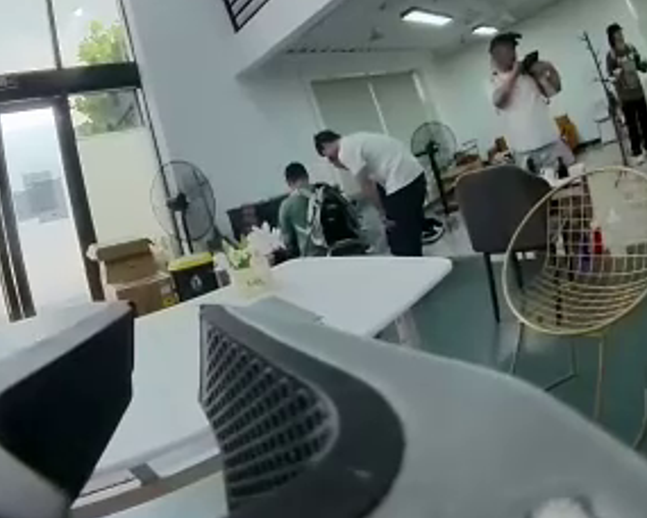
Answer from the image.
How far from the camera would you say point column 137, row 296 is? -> 245 cm
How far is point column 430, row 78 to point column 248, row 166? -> 449 cm
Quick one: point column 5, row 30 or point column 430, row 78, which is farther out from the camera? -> point column 430, row 78
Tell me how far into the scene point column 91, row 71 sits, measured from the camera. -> 260 cm
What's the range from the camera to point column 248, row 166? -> 369 cm
